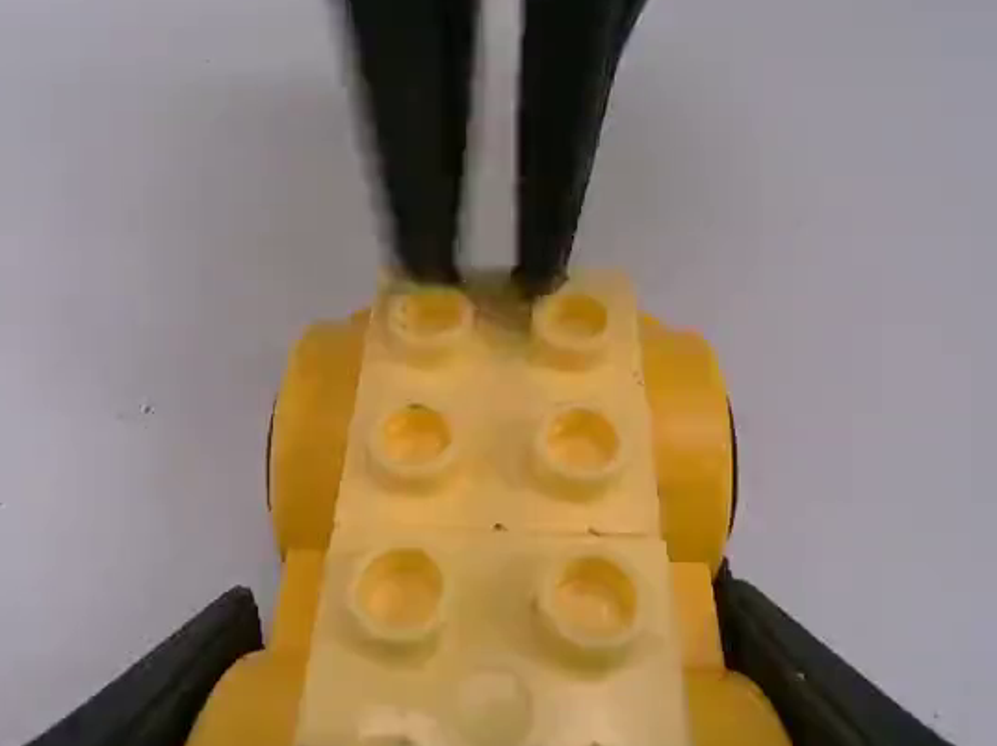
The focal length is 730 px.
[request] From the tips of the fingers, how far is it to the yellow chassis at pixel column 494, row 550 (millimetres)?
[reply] 35 mm
